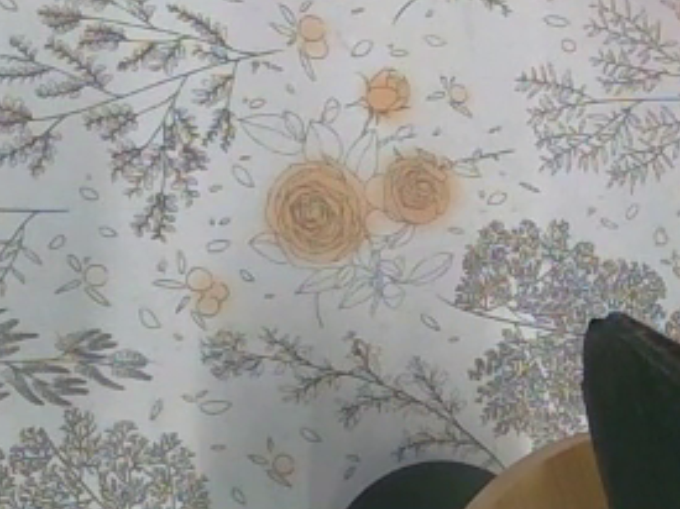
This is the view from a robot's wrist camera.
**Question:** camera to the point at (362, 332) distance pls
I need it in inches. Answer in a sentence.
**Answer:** From the lens, the point at (362, 332) is about 15.7 in away.

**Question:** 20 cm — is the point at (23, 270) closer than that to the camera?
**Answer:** No

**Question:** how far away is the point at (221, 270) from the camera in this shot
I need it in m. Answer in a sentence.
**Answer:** Seen from the camera, the point at (221, 270) lies at a depth of 0.385 m.

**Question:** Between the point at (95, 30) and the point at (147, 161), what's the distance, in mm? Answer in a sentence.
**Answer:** Going straight from the point at (95, 30) to the point at (147, 161) covers 52 mm.

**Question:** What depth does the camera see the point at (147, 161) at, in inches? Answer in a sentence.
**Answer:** The range from the camera to the point at (147, 161) is 15.1 in.

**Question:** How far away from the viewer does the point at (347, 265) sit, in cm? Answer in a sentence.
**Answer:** The distance between the lens and the point at (347, 265) is 39.9 cm.

